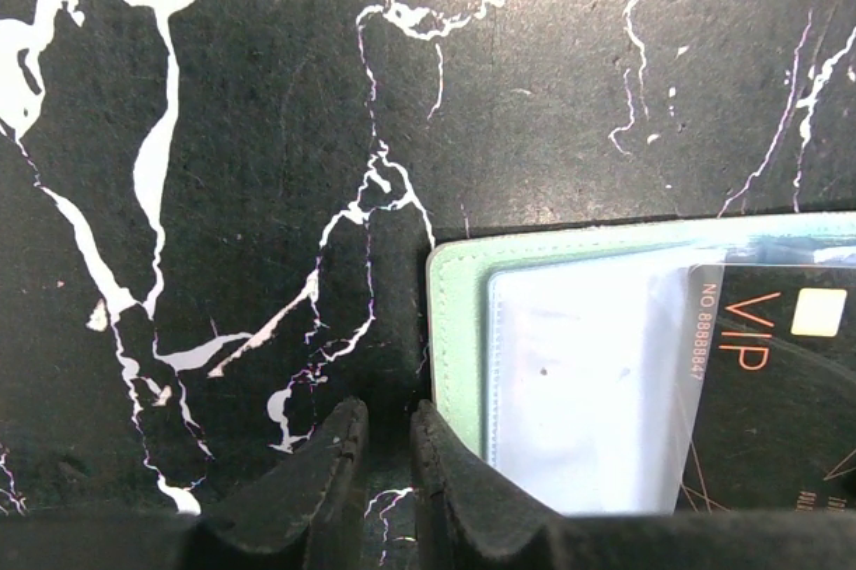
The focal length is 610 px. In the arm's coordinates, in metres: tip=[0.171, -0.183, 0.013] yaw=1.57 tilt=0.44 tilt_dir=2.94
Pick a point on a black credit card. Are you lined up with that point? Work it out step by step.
Black credit card: pixel (825, 374)
Where the gripper would land: (386, 409)
Error right in the picture ≈ 0.098 m
Error up in the picture ≈ 0.015 m
Picture right, in the arm's axes = (cos(yaw), sin(yaw)) = (cos(1.57), sin(1.57)) = (0.001, 1.000)
Picture up, in the arm's axes = (-sin(yaw), cos(yaw)) = (-1.000, 0.001)
Move = error right × picture right + error up × picture up = 0.098 × (0.001, 1.000) + 0.015 × (-1.000, 0.001) = (-0.015, 0.098) m
Goal = tip + move = (0.171, -0.183) + (-0.015, 0.098) = (0.156, -0.085) m
Length of the move = √((-0.015)² + 0.098²) = 0.099 m
Lined up (within 0.02 m)? 0.099 ≥ 0.02, so no
